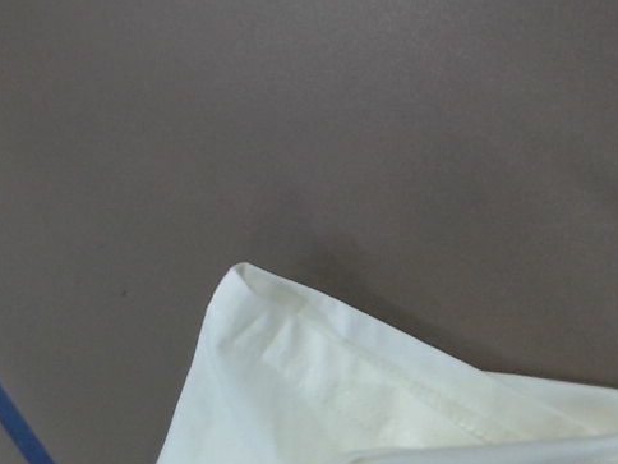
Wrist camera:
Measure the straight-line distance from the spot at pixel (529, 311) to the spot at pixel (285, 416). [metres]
I'd say 0.088 metres.
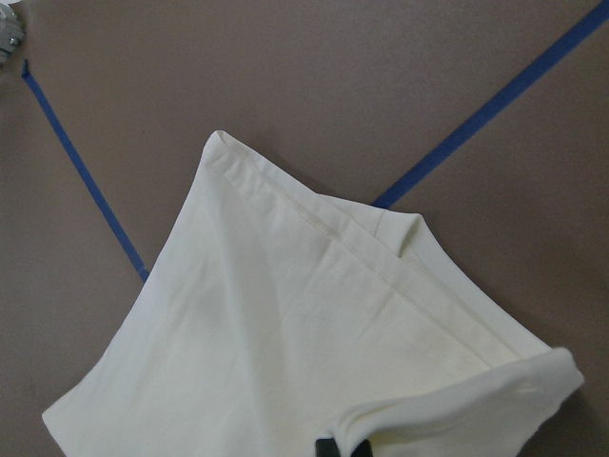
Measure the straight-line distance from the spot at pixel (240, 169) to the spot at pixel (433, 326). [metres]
I'd say 0.177 metres.
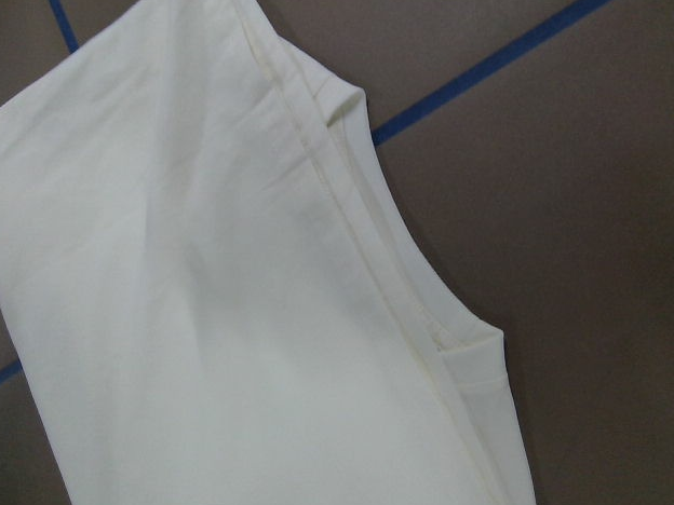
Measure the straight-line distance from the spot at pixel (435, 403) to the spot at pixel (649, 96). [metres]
I'd say 0.196 metres.
